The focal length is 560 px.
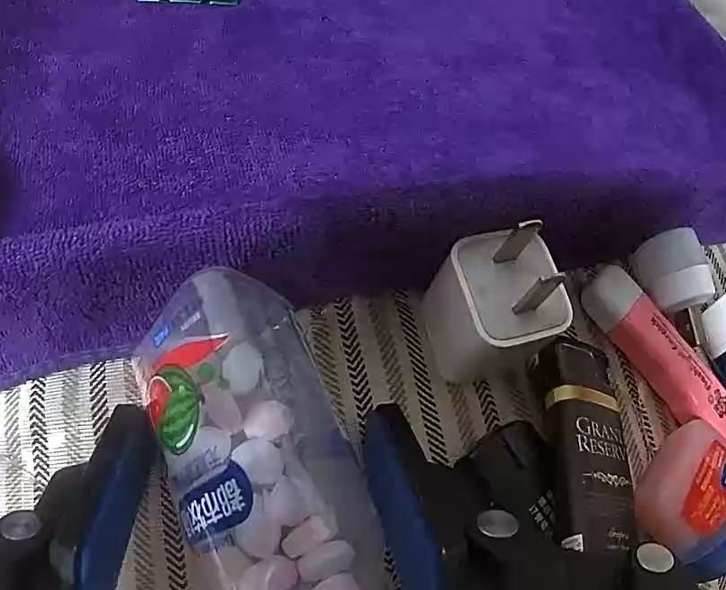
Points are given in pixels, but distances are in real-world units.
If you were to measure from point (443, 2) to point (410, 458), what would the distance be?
19.6cm

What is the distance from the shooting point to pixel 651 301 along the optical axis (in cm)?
14.6

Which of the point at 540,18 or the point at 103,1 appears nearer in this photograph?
the point at 103,1

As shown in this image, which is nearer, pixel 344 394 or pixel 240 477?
pixel 240 477

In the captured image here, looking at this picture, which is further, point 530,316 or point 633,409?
point 633,409

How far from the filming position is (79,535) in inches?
2.73

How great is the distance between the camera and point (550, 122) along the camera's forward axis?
186 millimetres

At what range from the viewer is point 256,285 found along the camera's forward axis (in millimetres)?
106

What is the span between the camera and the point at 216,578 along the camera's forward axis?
3.38 inches

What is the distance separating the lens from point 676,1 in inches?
8.39

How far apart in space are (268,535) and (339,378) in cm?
5.1

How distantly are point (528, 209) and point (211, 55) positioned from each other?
0.121m

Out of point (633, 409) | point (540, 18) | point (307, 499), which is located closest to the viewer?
point (307, 499)

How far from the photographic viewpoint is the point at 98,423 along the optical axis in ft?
0.377

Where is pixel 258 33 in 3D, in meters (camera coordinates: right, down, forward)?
(-0.035, -0.095, 0.183)

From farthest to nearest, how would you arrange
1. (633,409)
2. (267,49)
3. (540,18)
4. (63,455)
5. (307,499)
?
(540,18) → (267,49) → (633,409) → (63,455) → (307,499)

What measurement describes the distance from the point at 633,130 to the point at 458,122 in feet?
0.261

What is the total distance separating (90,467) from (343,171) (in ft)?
0.347

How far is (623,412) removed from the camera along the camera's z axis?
0.461 ft

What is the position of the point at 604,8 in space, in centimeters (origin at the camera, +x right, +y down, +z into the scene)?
(13.1, -14.2, 23.9)

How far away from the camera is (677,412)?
0.139 m

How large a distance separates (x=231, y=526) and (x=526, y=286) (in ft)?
0.260

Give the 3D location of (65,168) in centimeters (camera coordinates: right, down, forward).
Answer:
(-8.6, -3.7, 14.2)
